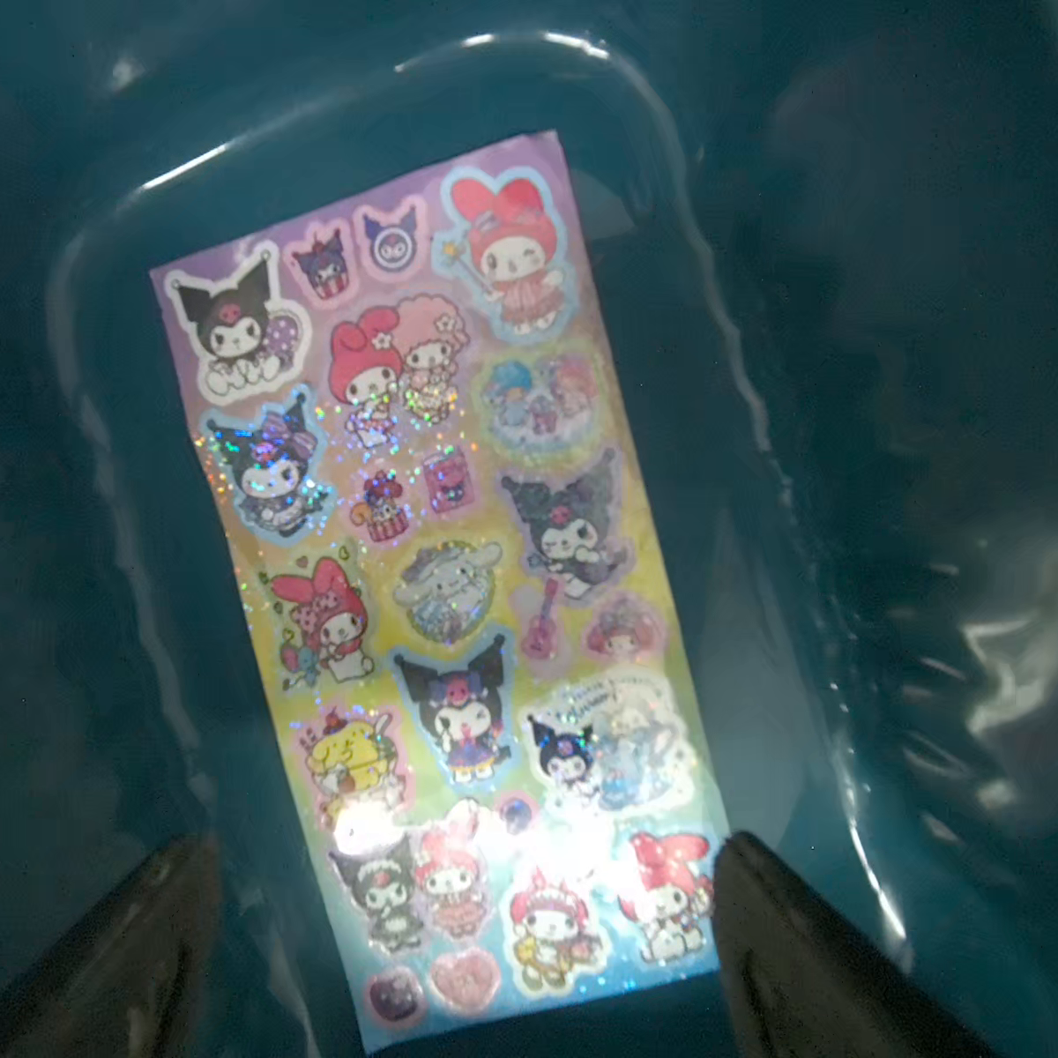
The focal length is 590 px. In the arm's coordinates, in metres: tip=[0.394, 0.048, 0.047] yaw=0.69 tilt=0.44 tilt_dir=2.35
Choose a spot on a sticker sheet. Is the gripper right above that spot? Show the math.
Sticker sheet: pixel (400, 387)
Spot straight below the gripper: (472, 784)
Gap right in the picture ~ -0.016 m
Gap up in the picture ~ 0.077 m
Picture right, in the arm's axes = (cos(yaw), sin(yaw)) = (cos(0.69), sin(0.69)) = (0.771, 0.637)
Picture up, in the arm's axes = (-sin(yaw), cos(yaw)) = (-0.637, 0.771)
Move = gap right * picture right + gap up * picture up = -0.016 * (0.771, 0.637) + 0.077 * (-0.637, 0.771) = (-0.061, 0.049) m
New position = tip + move = (0.394, 0.048) + (-0.061, 0.049) = (0.333, 0.097) m
Length of the move = sqrt((-0.061)**2 + 0.049**2) = 0.078 m
Lined up (within 0.02 m)? 0.078 >= 0.02, so no
